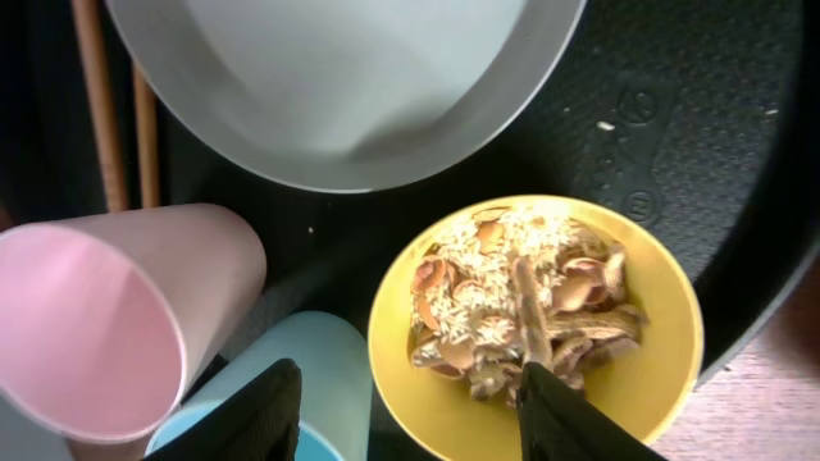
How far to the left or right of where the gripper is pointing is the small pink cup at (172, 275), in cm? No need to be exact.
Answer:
left by 7
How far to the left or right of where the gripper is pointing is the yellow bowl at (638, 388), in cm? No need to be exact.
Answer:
right by 10
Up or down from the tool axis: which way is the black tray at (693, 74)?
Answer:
up
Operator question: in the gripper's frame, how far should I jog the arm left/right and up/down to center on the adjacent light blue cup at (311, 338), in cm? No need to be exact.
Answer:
left by 4, then down by 5
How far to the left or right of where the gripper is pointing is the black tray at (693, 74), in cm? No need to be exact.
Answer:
right by 11
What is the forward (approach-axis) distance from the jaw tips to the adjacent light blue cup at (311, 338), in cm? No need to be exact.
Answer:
7
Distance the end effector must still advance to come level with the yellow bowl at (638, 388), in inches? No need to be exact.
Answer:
2
